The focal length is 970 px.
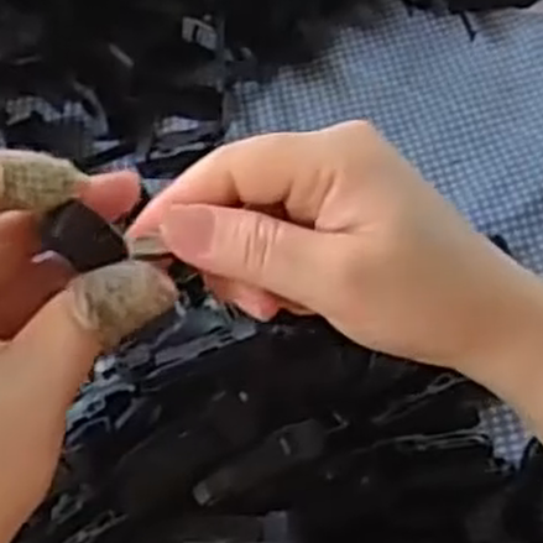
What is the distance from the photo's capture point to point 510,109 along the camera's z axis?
0.50 m

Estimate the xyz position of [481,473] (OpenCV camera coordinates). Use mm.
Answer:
(78, 74, 353)

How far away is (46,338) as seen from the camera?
0.27 m

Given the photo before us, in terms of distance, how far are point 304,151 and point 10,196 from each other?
0.266ft

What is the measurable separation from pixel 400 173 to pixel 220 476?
4.40 inches

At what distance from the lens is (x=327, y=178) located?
0.28 metres

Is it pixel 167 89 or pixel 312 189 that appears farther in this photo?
pixel 167 89

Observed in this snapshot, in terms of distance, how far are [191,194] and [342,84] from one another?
9.95 inches

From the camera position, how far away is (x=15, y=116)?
50.2 centimetres

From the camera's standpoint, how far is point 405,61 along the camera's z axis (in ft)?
1.71

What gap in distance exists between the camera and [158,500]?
0.32m

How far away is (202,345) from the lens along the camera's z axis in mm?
334

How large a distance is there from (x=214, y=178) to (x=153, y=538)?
4.73 inches

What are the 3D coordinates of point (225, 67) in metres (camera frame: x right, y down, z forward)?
(-0.022, -0.102, 0.494)

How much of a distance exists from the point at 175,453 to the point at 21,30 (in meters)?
0.25

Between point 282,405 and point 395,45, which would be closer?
point 282,405

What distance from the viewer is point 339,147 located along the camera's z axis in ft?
0.91

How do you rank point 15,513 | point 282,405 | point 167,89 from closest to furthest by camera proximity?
point 15,513 → point 282,405 → point 167,89

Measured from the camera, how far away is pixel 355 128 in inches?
11.20

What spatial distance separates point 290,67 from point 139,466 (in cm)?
27.0

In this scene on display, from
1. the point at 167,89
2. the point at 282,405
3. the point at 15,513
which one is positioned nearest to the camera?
the point at 15,513

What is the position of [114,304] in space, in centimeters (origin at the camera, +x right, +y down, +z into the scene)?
(-4.3, 0.9, 27.6)
